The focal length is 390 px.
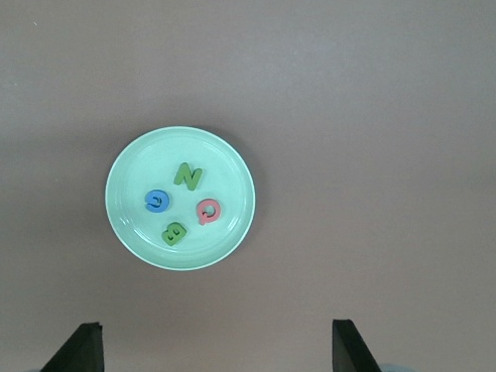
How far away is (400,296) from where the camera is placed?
0.59 metres

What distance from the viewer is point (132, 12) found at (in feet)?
1.59

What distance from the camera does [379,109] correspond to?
529 millimetres

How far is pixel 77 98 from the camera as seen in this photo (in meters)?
0.51

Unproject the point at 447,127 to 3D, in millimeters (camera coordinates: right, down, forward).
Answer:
(275, -81, 539)

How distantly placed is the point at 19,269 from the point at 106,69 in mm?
310

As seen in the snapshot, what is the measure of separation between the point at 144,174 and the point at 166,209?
5.6 cm

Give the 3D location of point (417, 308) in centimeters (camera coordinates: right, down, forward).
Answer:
(25.9, 18.7, 59.8)

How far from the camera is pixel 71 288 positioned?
1.843ft

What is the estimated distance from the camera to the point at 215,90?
51.3 cm

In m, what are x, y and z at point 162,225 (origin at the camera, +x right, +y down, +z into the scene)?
(-0.119, 0.055, 0.544)

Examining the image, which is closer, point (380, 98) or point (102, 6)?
point (102, 6)

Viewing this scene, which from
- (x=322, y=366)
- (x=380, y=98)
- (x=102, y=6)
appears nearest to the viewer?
(x=102, y=6)

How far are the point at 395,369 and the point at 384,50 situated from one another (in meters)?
0.49

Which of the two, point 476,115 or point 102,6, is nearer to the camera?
point 102,6

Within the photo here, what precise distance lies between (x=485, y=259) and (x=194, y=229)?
0.44 m

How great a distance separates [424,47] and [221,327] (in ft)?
1.60

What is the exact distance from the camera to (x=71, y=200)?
0.53 m

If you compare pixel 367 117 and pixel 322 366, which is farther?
pixel 322 366

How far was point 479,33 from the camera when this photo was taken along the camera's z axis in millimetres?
514

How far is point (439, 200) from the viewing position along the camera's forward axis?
562 mm

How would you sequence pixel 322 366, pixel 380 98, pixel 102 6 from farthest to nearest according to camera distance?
pixel 322 366
pixel 380 98
pixel 102 6

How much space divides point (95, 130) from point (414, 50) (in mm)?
435
